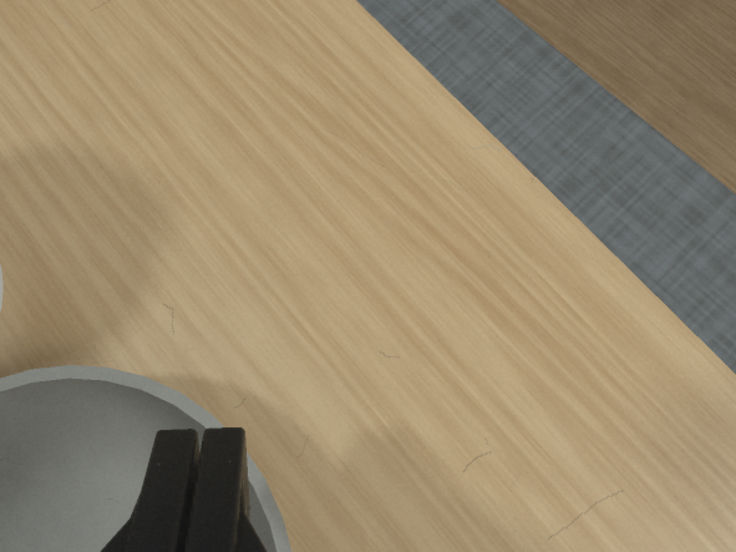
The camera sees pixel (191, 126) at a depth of 22.2 cm.
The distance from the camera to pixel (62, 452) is 18.5 cm.
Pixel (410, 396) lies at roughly 19.9 cm from the camera.
